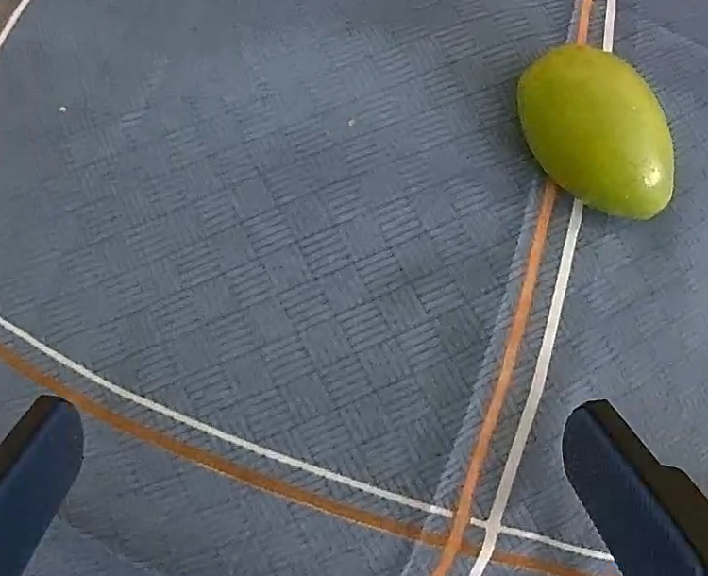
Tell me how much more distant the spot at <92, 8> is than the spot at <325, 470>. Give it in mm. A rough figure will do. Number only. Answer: 24
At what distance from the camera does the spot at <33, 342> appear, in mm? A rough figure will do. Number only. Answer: 144
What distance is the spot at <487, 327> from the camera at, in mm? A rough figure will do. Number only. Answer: 153
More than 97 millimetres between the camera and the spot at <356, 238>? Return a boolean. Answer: true
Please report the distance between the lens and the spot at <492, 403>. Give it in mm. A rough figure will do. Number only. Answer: 149
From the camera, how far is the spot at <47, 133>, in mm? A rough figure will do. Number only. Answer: 157
